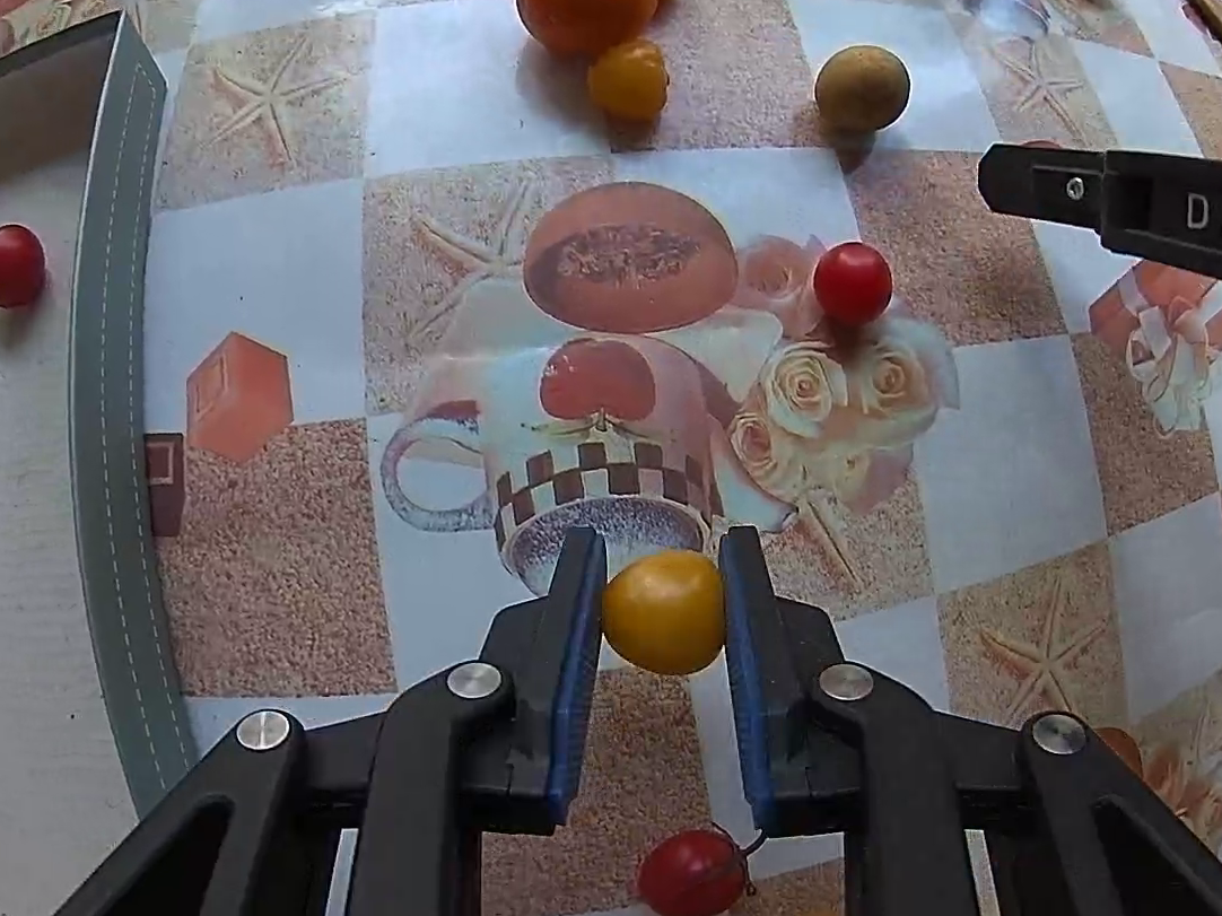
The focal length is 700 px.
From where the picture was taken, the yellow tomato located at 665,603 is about 0.106 m away.
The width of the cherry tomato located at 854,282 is 0.019 m.
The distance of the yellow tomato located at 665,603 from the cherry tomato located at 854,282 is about 0.093 m.
